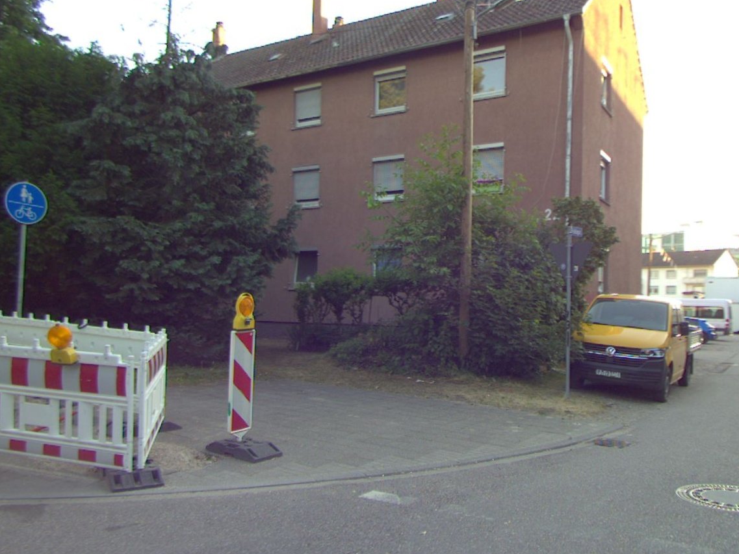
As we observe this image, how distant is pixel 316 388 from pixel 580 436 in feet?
16.0

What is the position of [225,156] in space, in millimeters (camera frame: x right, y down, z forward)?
(-2910, -2359, 13305)

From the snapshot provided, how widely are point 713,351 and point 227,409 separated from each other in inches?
1118

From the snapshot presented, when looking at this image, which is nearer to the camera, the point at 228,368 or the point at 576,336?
the point at 228,368

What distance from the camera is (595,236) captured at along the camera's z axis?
15819mm

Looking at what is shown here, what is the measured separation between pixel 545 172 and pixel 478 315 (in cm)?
707

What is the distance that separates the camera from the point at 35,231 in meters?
11.8

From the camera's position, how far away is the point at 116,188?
1275cm

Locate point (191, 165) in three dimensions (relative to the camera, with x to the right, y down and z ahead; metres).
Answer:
(-3.41, -2.06, 12.58)

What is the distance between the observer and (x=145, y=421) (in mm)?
6832

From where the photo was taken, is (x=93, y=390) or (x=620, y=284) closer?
(x=93, y=390)

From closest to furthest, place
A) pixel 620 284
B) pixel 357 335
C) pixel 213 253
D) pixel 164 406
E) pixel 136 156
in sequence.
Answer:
pixel 164 406 → pixel 136 156 → pixel 213 253 → pixel 357 335 → pixel 620 284

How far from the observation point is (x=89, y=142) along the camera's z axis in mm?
13365

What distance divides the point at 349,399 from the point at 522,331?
3.49 m

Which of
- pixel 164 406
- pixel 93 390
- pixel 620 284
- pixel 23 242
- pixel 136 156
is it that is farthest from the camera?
pixel 620 284

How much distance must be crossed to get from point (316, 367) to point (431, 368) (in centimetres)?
265

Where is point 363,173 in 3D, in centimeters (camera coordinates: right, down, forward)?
(-19, -326, 2131)

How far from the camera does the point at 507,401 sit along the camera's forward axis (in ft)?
36.2

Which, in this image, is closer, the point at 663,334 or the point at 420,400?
the point at 420,400

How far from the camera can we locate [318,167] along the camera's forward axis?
22381 mm

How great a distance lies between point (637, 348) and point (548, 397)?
72.7 inches

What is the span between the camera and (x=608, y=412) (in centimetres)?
1049

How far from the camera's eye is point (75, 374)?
18.9 ft
